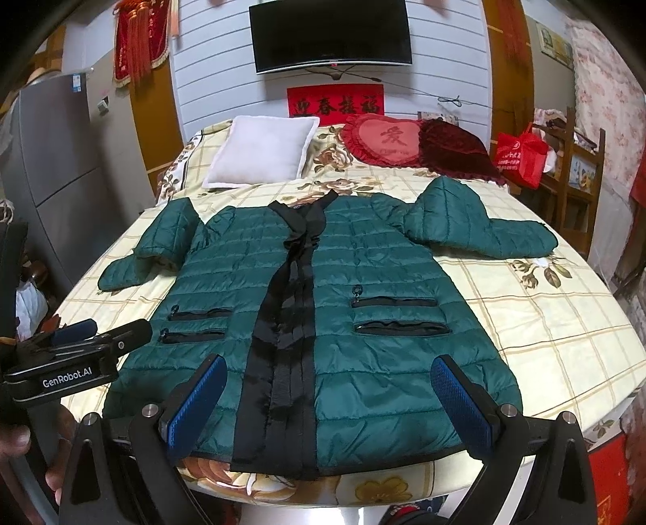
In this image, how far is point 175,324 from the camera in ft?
0.960

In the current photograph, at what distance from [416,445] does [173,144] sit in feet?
5.285

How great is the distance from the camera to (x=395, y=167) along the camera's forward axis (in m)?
0.983

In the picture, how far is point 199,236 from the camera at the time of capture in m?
0.453

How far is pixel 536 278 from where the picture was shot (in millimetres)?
337

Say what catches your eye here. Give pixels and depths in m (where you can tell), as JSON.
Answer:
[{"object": "red bag", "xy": [521, 158], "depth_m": 0.803}, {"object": "grey fridge", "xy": [53, 154]}, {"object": "dark red cushion", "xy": [452, 150], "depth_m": 0.990}]

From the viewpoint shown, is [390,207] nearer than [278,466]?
No

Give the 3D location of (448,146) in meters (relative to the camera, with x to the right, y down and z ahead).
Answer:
(0.614, -0.699, 0.990)

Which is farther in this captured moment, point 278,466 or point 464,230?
point 464,230

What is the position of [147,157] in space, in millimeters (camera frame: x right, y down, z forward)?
(-1092, -795, 1084)

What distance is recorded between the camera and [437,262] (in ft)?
1.197

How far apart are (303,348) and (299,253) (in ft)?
0.612

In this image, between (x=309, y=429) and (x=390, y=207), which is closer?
(x=309, y=429)

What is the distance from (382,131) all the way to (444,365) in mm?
1211

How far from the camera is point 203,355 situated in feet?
0.786

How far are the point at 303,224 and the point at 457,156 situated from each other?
100.9cm

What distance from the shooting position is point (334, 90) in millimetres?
954

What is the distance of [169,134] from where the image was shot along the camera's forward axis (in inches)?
40.06
